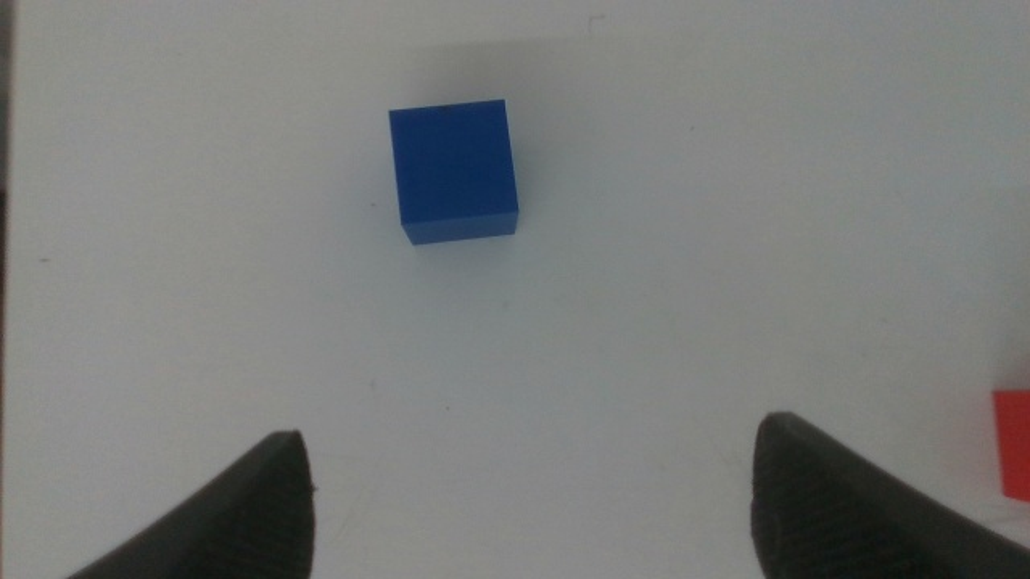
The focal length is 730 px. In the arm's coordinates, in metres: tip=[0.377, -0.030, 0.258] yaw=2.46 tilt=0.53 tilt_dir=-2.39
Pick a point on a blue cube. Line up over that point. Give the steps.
Blue cube: at (453, 145)
Where the gripper would land: (493, 432)
Offset right in the picture ≈ -0.016 m
Offset up in the picture ≈ 0.122 m
Picture right, in the arm's axes = (cos(yaw), sin(yaw)) = (cos(2.46), sin(2.46)) = (-0.777, 0.630)
Picture up, in the arm's axes = (-sin(yaw), cos(yaw)) = (-0.630, -0.777)
Move = offset right × picture right + offset up × picture up = -0.016 × (-0.777, 0.630) + 0.122 × (-0.630, -0.777) = (-0.064, -0.105) m
Goal = tip + move = (0.377, -0.030) + (-0.064, -0.105) = (0.313, -0.135) m
Length of the move = √((-0.064)² + (-0.105)²) = 0.123 m
Lined up before moving (within 0.02 m)? 0.123 ≥ 0.02, so no
